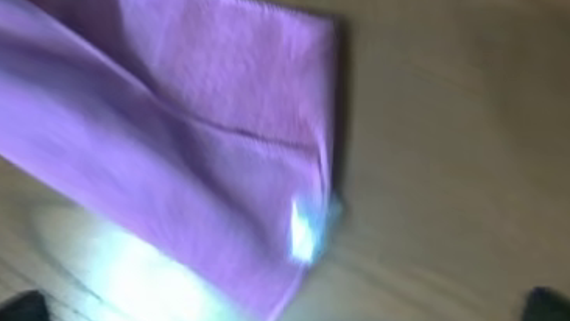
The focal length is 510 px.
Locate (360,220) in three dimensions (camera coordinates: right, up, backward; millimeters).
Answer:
(44, -34, -294)

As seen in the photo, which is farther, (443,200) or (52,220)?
(52,220)

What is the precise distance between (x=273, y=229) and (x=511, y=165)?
13.7 cm

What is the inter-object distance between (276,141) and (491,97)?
0.401 feet

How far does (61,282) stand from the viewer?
33.1cm

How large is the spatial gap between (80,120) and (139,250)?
88 millimetres

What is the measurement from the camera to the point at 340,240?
297 mm

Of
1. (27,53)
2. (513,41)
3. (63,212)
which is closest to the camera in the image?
(513,41)

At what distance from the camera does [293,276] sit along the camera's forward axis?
0.989 ft

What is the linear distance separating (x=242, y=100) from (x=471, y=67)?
0.430 feet

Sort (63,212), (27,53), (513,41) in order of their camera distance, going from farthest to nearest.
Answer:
(63,212) > (27,53) > (513,41)

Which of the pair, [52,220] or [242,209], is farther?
[52,220]

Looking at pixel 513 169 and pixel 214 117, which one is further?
pixel 214 117

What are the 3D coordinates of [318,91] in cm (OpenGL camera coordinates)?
(1.9, 4.0, -28.8)

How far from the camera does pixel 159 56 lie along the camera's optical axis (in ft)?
1.01

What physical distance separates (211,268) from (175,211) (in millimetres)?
40

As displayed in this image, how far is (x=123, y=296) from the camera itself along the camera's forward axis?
323 mm

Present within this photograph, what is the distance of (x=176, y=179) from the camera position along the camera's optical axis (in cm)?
29.6

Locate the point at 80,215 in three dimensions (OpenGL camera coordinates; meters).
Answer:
(-0.132, -0.036, -0.326)

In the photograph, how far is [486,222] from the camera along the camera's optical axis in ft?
0.93

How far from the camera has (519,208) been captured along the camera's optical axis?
279 mm

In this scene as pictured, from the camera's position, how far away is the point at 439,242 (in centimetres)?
28.7

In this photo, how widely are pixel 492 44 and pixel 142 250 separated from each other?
0.790ft
